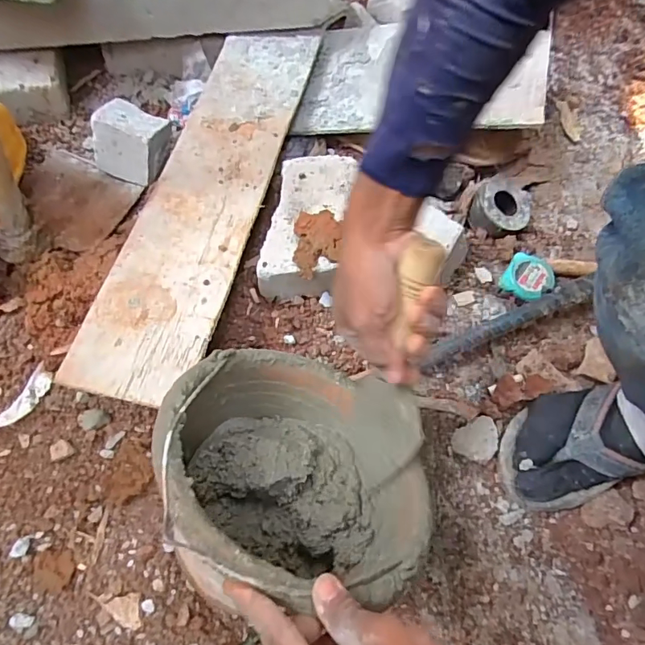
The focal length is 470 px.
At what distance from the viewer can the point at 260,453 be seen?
17.98 inches

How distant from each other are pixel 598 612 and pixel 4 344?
2.475 feet

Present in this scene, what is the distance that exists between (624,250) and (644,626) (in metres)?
0.461

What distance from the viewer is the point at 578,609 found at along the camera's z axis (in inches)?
18.91

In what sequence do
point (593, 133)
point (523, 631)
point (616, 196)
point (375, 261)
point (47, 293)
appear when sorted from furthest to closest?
point (593, 133)
point (47, 293)
point (523, 631)
point (375, 261)
point (616, 196)

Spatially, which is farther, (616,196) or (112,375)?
(112,375)

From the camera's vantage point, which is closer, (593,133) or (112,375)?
(112,375)

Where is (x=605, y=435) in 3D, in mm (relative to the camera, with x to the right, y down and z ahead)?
(298, 119, 495)

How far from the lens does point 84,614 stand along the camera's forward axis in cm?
48.6

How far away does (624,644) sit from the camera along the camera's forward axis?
47.1 cm

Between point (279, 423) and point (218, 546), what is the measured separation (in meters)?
0.204

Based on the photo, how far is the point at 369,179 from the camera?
35.5 cm

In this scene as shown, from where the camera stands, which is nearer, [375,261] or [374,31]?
[375,261]

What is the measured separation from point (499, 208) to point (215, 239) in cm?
39.0

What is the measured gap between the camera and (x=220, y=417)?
492 millimetres

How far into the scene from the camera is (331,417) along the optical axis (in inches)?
20.63

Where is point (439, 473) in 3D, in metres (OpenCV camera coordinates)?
(0.138, 0.178, 0.556)

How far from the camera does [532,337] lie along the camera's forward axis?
0.624 meters

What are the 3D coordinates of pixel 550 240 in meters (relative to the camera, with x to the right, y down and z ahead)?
(0.331, -0.118, 0.681)

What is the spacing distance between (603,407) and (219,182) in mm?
537

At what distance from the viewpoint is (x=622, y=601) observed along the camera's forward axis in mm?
475

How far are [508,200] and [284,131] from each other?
336 millimetres

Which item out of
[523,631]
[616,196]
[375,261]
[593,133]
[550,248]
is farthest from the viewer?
[593,133]
